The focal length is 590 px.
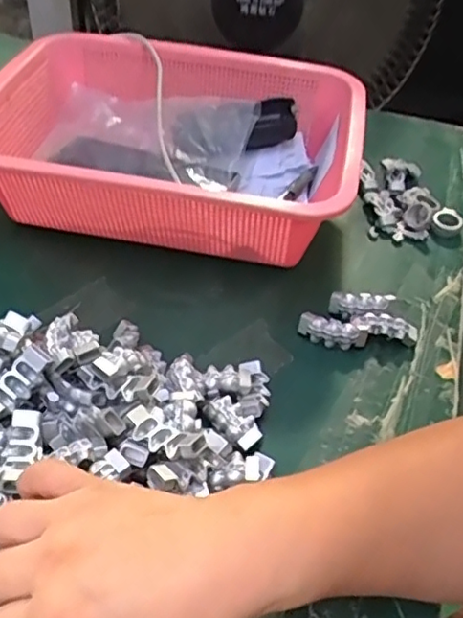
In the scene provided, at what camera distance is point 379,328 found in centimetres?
42.8

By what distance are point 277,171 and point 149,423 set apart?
284 mm

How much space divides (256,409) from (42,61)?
1.252ft

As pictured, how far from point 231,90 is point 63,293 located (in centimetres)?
26.0

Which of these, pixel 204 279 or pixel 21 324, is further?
pixel 204 279

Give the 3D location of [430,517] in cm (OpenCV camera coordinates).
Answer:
(9.3, 9.7, 27.2)

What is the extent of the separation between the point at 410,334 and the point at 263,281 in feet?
0.41

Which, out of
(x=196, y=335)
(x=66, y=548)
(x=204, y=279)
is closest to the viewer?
(x=66, y=548)

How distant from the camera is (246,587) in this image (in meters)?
0.23

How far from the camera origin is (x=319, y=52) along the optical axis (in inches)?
33.63

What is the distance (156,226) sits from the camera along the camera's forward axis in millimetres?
465

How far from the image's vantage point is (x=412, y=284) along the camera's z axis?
1.576 feet

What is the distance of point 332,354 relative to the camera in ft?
1.39

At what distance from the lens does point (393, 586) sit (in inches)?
10.84

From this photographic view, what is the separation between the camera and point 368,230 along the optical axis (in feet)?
1.72

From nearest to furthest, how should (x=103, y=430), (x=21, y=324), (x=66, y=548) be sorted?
(x=66, y=548), (x=103, y=430), (x=21, y=324)

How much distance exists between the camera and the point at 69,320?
1.196ft

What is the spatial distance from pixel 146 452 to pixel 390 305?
0.733 ft

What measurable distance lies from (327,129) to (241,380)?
0.906ft

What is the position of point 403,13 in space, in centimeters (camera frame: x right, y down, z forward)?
(19.4, -33.1, 70.0)

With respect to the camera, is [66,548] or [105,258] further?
[105,258]

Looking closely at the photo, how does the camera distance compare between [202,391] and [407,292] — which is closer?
[202,391]

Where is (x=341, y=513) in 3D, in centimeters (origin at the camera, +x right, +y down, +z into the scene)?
(4.8, 8.9, 25.4)
